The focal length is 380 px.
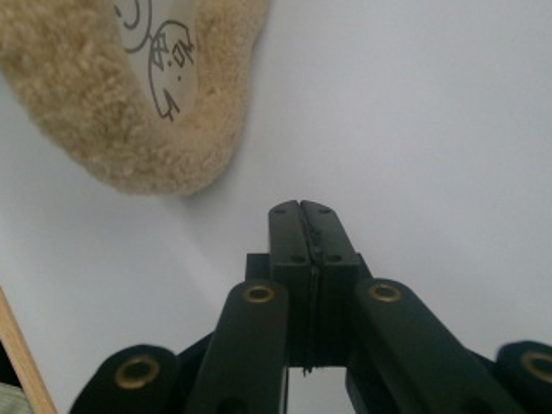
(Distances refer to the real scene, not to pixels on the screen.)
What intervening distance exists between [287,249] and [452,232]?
0.412ft

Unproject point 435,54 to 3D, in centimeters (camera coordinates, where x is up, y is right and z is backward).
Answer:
(9.3, 9.7, -22.9)

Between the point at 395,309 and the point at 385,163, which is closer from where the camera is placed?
the point at 395,309

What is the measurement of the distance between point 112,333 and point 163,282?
29mm

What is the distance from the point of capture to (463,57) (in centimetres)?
22.9

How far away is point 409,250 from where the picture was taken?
0.177 meters

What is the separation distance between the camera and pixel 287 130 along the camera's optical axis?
20.2cm

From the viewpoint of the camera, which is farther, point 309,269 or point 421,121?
point 421,121

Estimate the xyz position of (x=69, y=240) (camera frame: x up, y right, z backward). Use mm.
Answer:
(-16, -96, -172)

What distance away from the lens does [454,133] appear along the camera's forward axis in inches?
8.10

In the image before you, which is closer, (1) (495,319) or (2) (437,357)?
(2) (437,357)

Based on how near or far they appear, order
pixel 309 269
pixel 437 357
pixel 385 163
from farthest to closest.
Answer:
pixel 385 163, pixel 309 269, pixel 437 357

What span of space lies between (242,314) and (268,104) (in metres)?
0.160

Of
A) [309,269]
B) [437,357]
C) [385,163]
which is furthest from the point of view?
[385,163]

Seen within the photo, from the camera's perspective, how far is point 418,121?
0.208 m

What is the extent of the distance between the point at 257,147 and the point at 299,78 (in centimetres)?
5.2

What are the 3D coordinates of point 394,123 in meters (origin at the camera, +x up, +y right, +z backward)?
(0.046, 0.065, -0.207)

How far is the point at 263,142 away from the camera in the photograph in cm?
19.7

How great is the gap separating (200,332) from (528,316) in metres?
0.144

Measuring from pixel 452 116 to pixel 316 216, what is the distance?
0.459 ft

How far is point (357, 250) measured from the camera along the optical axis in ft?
0.577

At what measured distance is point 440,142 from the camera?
0.203 meters

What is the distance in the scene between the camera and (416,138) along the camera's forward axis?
20.3 cm
